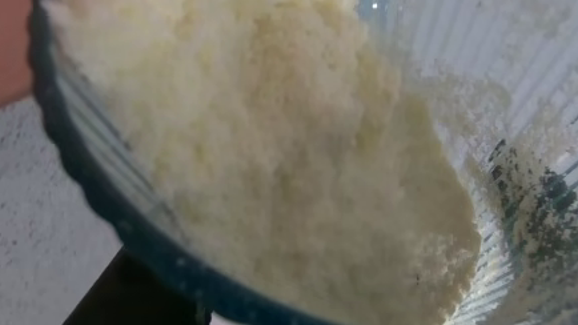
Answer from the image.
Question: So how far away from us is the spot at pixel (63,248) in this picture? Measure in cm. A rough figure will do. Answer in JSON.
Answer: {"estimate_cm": 31}

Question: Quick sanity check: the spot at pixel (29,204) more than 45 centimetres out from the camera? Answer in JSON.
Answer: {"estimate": false}

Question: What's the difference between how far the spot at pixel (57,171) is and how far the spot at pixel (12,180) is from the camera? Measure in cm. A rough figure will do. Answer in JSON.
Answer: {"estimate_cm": 3}

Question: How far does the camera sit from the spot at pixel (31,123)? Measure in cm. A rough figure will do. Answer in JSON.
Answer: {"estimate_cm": 20}

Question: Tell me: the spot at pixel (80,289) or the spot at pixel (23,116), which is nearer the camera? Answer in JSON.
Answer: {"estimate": "spot at pixel (23,116)"}

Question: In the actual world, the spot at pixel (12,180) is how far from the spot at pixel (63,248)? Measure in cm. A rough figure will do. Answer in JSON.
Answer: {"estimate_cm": 11}

